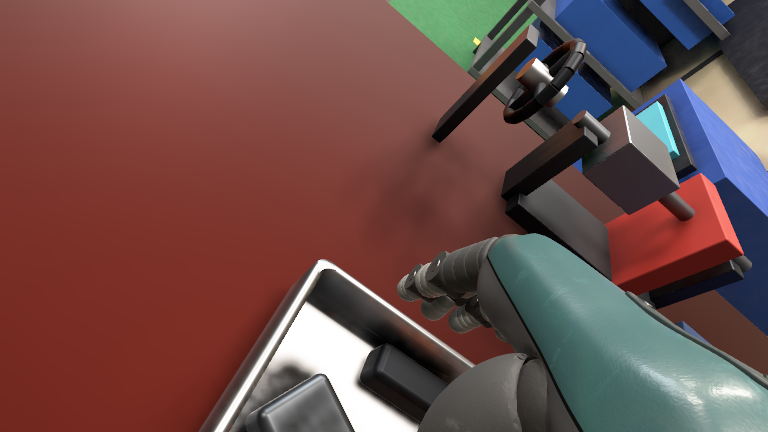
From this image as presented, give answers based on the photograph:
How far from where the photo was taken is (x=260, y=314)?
0.290 meters

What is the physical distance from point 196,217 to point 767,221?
1346 millimetres

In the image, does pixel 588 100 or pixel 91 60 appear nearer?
pixel 91 60

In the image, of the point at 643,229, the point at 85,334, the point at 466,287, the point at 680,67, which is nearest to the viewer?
the point at 466,287

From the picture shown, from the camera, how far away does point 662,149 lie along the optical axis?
48.6 centimetres

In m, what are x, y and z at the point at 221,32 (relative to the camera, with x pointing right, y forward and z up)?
(-0.164, 0.415, 0.185)

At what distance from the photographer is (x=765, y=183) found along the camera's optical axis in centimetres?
129.5

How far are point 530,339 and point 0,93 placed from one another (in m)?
0.352

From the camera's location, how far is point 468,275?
155 mm

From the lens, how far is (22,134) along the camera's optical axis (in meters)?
0.265

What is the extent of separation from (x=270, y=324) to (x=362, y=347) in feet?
0.261

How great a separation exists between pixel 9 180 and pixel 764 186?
1713mm

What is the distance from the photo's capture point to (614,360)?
0.075m

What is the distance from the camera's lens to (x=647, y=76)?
228.4 cm

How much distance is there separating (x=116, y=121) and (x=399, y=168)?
266 mm

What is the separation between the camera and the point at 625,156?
0.442 meters

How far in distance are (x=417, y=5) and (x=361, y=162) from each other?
9.539 feet

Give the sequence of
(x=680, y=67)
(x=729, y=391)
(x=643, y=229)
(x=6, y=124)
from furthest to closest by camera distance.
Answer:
(x=680, y=67), (x=643, y=229), (x=6, y=124), (x=729, y=391)

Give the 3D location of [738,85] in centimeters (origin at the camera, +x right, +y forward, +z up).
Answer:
(158.7, 184.6, 58.4)

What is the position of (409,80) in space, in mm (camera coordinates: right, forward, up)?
(35, 572, 188)

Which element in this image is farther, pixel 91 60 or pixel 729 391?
pixel 91 60

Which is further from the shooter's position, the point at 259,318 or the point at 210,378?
the point at 259,318

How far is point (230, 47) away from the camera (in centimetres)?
41.1
